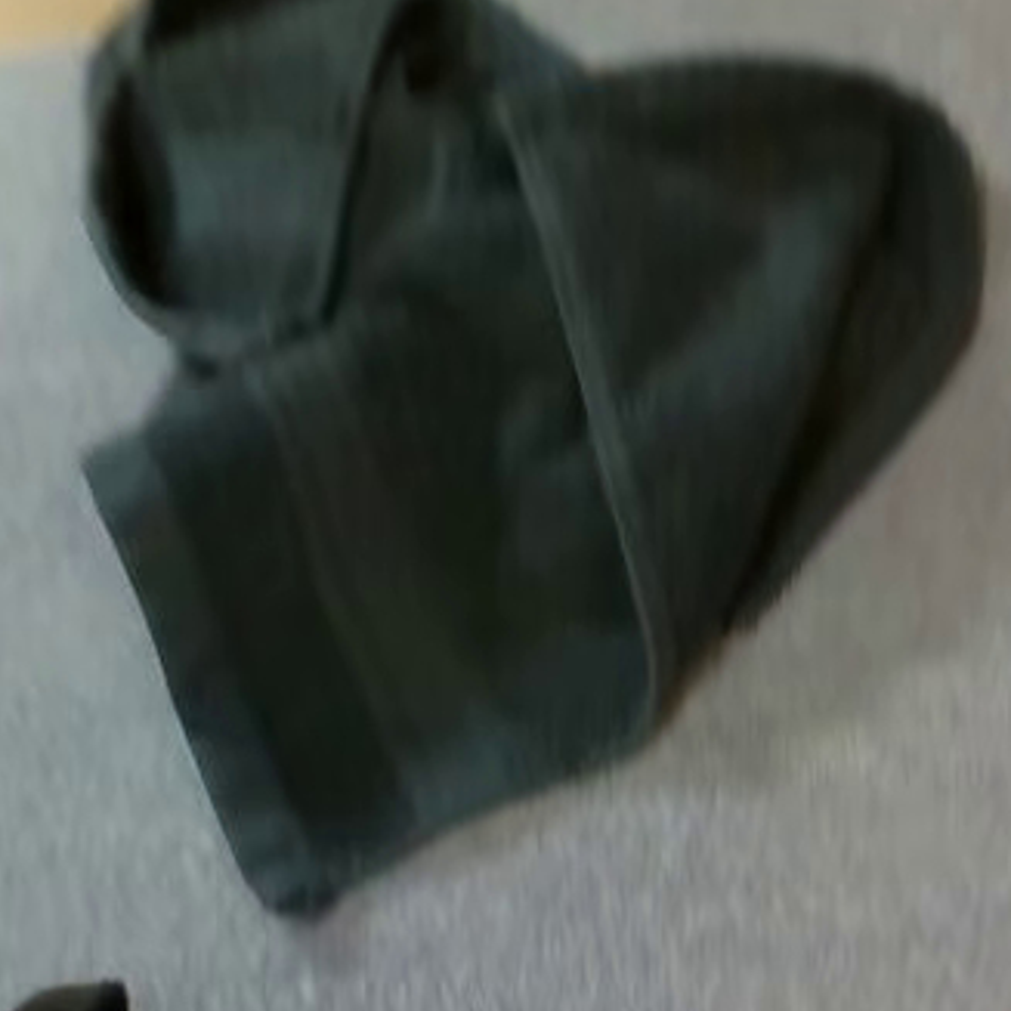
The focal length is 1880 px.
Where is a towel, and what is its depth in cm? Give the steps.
Pixel: (548, 341)
Edges: (91, 482), (958, 145)
Size in the image = √((958 − 91)² + (482 − 145)²) = 930 px
True size ≈ 26.3 cm
Depth = focal length × true size / size in the image = 1880 × 26.3 / 930 = 53.2 cm
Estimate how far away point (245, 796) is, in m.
0.485
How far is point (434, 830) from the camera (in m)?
0.475
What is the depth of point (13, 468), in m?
0.577
